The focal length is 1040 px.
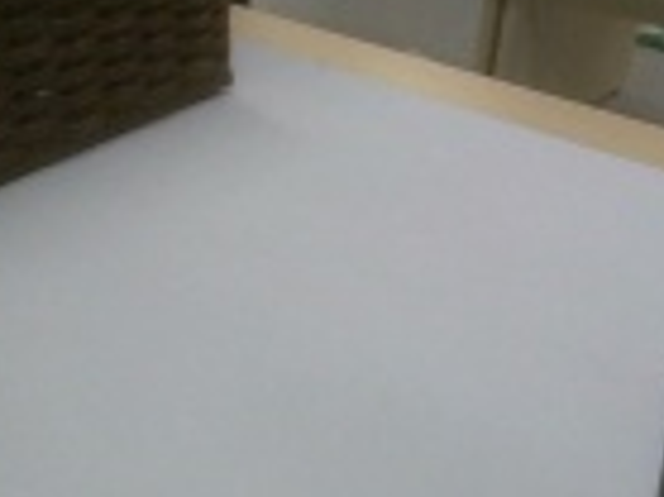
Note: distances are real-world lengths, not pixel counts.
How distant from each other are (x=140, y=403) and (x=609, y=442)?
0.141 m

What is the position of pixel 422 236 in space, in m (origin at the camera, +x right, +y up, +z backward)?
(0.034, 0.004, -0.422)

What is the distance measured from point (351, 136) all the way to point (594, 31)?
1794 mm

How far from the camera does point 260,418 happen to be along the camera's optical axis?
316 millimetres

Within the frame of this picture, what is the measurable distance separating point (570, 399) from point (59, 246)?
0.642 feet

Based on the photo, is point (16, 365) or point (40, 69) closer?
point (16, 365)

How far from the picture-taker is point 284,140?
1.616ft

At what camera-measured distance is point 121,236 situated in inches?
16.03

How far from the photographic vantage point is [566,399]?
0.336m

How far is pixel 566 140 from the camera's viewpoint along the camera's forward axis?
1.815 feet

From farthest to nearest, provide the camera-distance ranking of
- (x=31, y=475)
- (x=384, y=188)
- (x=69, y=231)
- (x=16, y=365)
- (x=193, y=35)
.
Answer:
(x=193, y=35) > (x=384, y=188) > (x=69, y=231) > (x=16, y=365) > (x=31, y=475)

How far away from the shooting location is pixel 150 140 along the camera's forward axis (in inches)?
19.08

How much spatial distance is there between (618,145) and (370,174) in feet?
0.486

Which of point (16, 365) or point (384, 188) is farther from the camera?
point (384, 188)

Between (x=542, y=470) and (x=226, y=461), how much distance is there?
9.1cm

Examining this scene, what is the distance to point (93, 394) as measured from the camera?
1.050 feet

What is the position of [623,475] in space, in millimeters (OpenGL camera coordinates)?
(82, -65, -307)

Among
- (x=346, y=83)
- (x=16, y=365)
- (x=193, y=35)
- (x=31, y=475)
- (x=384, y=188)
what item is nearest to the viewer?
(x=31, y=475)

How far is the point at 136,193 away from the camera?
44.0cm

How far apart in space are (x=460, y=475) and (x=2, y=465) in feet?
0.433

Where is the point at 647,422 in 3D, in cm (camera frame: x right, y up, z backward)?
(9.4, -5.4, -33.0)

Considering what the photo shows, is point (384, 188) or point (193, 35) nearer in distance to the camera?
point (384, 188)

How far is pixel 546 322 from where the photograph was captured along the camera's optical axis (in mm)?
374
